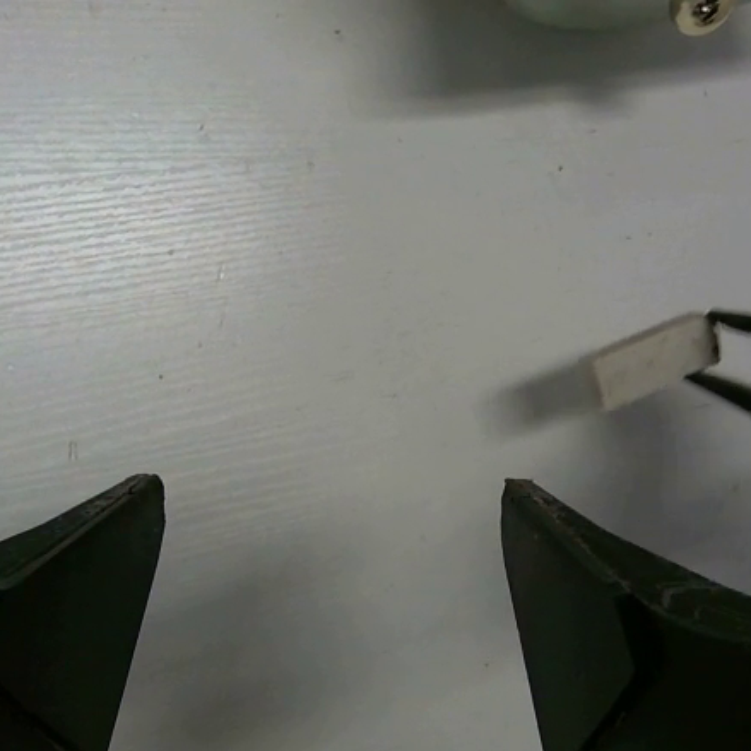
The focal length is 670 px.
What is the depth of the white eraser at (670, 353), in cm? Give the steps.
True span ~ 5.0 cm
Edges: (596, 384), (716, 334)
Span in the image = sqrt((716 - 596)**2 + (384 - 334)**2) = 130 px
Distance from the camera = focal length * true span / span in the image = 670 * 5.0 / 130 = 25.8 cm
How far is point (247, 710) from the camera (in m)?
0.26
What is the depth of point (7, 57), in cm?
21.8
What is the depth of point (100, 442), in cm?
23.5
